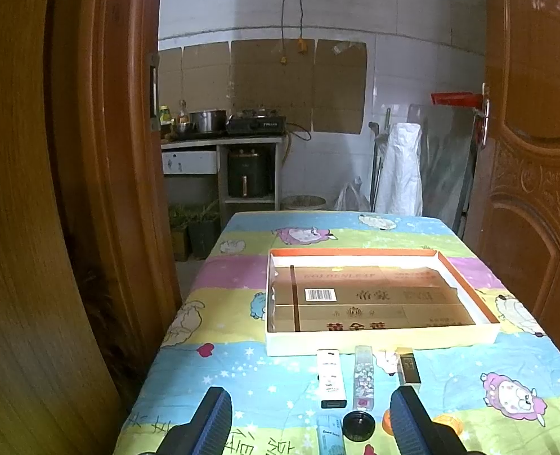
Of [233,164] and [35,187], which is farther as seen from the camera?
[233,164]

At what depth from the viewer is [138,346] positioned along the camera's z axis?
36.2 centimetres

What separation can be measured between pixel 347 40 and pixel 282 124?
2.871ft

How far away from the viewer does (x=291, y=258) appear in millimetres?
576

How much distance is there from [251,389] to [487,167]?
3.909 ft

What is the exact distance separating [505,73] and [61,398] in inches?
53.45

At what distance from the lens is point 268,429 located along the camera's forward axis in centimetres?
27.3

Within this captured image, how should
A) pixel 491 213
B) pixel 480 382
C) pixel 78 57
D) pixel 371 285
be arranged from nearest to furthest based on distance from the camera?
pixel 78 57 → pixel 480 382 → pixel 371 285 → pixel 491 213

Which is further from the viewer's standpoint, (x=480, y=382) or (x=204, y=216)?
(x=204, y=216)

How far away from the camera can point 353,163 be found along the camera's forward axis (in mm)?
2335

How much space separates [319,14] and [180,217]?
1.633 meters

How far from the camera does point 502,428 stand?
0.804 ft

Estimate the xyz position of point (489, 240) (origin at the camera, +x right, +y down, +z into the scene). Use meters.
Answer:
(0.741, 0.016, 1.072)

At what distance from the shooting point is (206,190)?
2093 mm

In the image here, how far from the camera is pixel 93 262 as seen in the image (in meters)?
0.331

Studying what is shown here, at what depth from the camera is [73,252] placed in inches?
12.74

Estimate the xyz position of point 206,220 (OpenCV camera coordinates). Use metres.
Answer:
(-0.440, -0.050, 2.067)

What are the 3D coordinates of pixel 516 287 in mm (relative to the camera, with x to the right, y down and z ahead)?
(704, 147, 850)

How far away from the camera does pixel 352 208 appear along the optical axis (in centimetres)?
162.8

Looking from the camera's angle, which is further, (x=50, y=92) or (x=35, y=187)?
(x=50, y=92)

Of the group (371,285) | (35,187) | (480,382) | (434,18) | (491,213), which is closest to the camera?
(35,187)

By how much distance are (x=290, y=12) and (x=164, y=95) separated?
1.028 metres

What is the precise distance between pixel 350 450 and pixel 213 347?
0.669 ft
